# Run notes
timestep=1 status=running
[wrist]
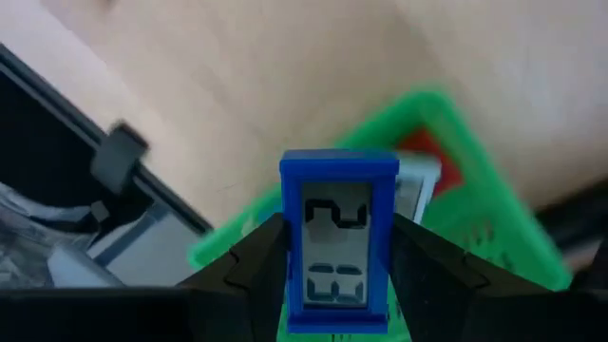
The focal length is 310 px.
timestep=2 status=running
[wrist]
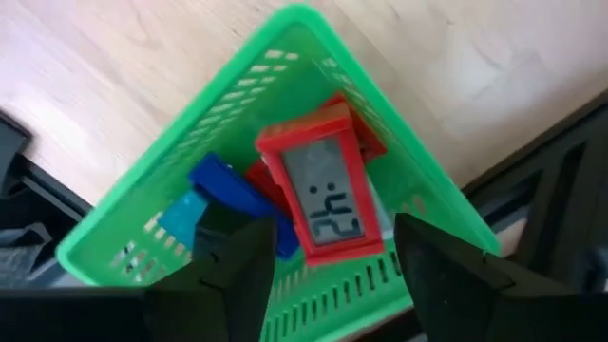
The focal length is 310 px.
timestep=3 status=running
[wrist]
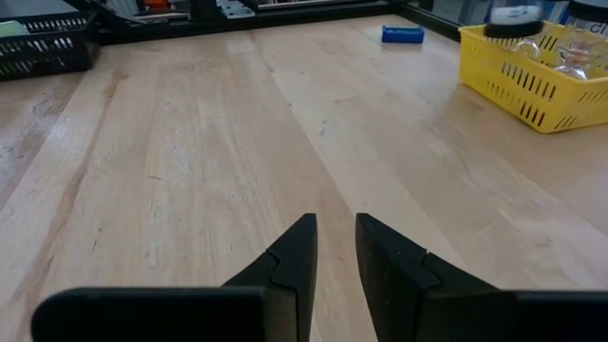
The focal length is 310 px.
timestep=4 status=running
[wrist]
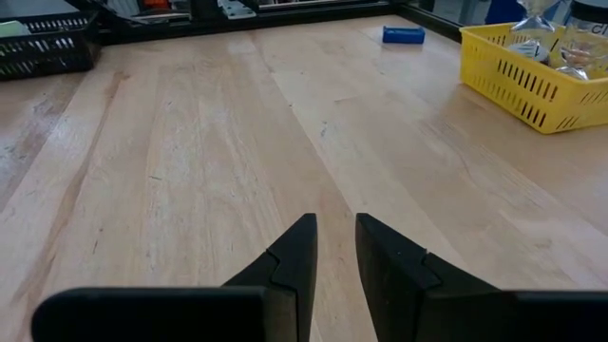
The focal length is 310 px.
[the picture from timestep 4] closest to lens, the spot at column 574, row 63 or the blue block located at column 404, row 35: the spot at column 574, row 63
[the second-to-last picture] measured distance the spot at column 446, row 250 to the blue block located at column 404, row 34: 384mm
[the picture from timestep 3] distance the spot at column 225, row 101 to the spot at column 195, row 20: 278mm
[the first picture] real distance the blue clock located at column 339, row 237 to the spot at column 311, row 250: 10mm
